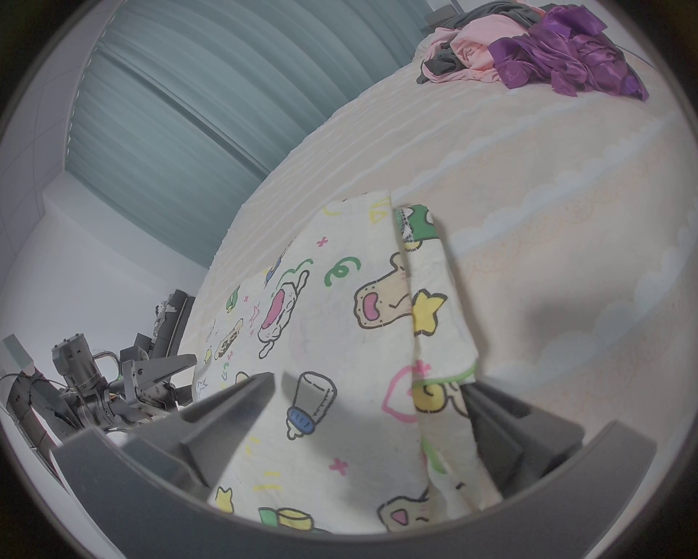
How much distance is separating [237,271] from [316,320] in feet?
1.184

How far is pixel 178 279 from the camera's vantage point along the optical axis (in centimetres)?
175.1

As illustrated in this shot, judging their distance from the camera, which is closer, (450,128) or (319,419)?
(319,419)

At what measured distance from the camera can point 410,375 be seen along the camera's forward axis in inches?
2.48

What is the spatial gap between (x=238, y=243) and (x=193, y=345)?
13.20 inches

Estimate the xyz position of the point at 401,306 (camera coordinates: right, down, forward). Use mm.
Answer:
(23, 11, 79)

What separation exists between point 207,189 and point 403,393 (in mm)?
1952

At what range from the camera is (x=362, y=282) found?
3.76 inches

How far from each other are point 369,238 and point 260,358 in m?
0.102

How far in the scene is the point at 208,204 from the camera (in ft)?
4.647

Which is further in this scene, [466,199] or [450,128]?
[450,128]

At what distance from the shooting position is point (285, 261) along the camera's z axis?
13.7 cm

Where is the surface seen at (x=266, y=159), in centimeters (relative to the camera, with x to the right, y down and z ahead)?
(-63.4, -92.6, 123.0)

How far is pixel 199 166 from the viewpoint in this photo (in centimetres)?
114.1

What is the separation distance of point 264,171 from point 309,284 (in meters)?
1.604

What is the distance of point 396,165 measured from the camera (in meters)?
0.175

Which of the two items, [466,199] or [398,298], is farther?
[466,199]

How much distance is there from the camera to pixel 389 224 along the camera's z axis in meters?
0.103

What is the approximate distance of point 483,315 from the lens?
2.98 inches

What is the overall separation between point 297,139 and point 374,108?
41.70 inches

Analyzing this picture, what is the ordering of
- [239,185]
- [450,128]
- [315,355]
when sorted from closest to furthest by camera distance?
[315,355] → [450,128] → [239,185]

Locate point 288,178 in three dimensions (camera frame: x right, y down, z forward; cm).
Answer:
(-18.5, -31.2, 52.3)

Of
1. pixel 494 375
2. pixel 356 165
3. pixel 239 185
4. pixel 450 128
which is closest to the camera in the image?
pixel 494 375
